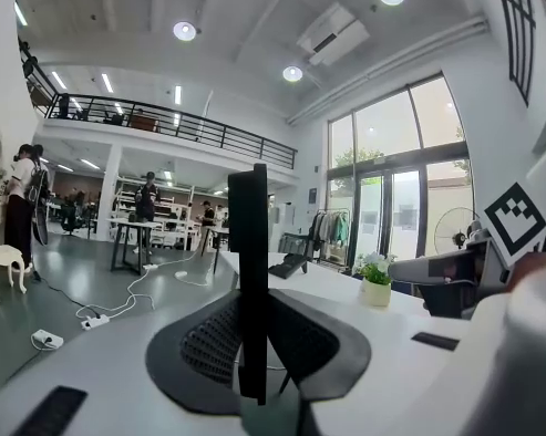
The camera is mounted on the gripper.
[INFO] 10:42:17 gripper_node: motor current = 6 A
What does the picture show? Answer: It shows a dark gripper over a pale table in a large, bright workshop or office with people in the background.
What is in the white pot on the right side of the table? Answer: It is a leafy green plant with pale flowers.
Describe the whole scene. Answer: This is a wide-angle view of a bright, high-ceilinged workspace with a railed upper level and tall windows. A pale table with a dark gripper over it fills the foreground, with a potted plant and a black-and-white square marker to the right. Several people are standing among tables in the background on the left.
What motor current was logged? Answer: The logged motor current was 6 A.
From the spot at 279,229, how far is the spot at 270,52 (m)? Answer in JSON. Answer: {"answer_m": 5.39}
If you measured straight from the point @ 288,266 to the spot at 292,183 with a ruler, what would you get (m)? Answer in JSON. Answer: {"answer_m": 4.81}
